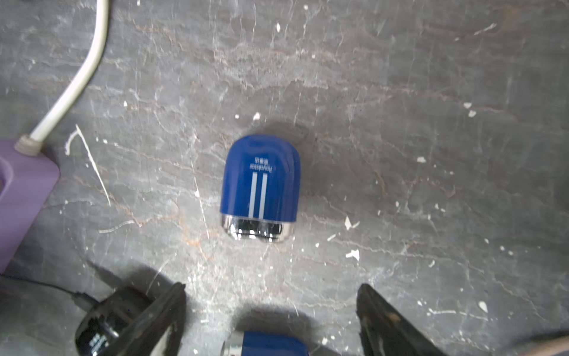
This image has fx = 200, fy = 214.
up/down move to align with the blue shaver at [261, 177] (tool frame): Up by 0.029 m.
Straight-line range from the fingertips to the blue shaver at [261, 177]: 0.064 m.
